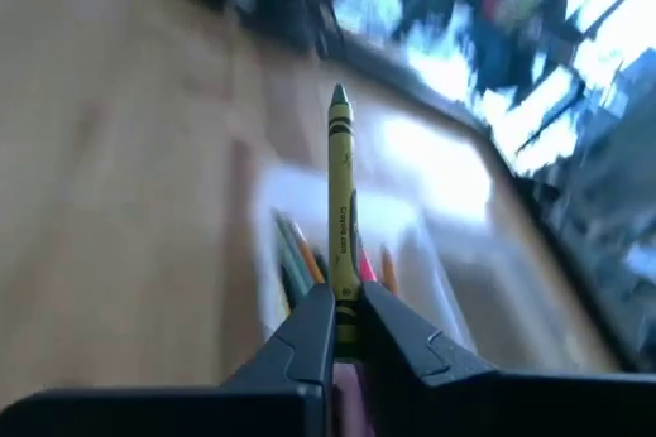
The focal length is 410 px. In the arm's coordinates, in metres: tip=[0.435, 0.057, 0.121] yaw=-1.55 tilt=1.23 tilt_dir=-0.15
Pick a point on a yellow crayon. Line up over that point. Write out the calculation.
Yellow crayon: pixel (339, 190)
Going straight down, the gripper lands at: (342, 297)
Offset right in the image ≈ -0.010 m
Offset up in the image ≈ 0.022 m
Image right, in the arm's axes = (cos(yaw), sin(yaw)) = (cos(-1.55), sin(-1.55)) = (0.021, -1.000)
Image up, in the arm's axes = (-sin(yaw), cos(yaw)) = (1.000, 0.021)
Move = offset right · image right + offset up · image up = -0.010 · (0.021, -1.000) + 0.022 · (1.000, 0.021) = (0.022, 0.010) m
Goal = tip + move = (0.435, 0.057) + (0.022, 0.010) = (0.457, 0.067) m
Length of the move = √(0.022² + 0.010²) = 0.024 m
Already lined up (within 0.02 m)? 0.024 ≥ 0.02, so no
